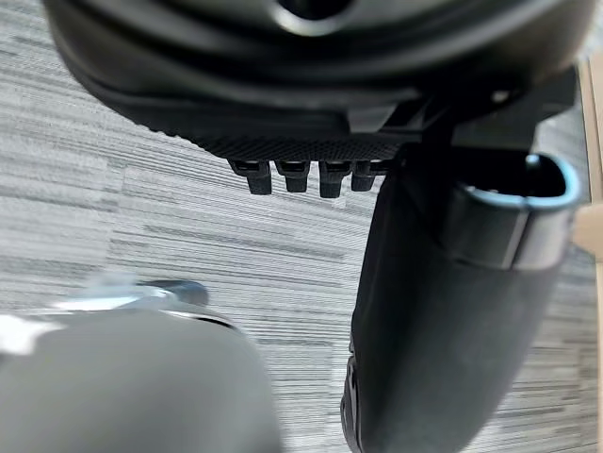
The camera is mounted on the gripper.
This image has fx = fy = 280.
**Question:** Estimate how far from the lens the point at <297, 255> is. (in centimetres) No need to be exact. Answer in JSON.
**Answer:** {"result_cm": 65}

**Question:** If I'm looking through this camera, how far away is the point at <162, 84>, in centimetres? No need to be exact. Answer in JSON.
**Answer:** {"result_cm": 4}

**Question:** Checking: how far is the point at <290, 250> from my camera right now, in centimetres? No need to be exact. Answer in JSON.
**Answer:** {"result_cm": 64}

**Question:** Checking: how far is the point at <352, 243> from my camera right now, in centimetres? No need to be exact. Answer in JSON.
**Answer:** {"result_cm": 70}

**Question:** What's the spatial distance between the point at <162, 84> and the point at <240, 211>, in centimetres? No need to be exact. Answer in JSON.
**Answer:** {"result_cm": 58}

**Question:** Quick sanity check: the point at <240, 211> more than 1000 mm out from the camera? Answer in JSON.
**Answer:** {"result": false}

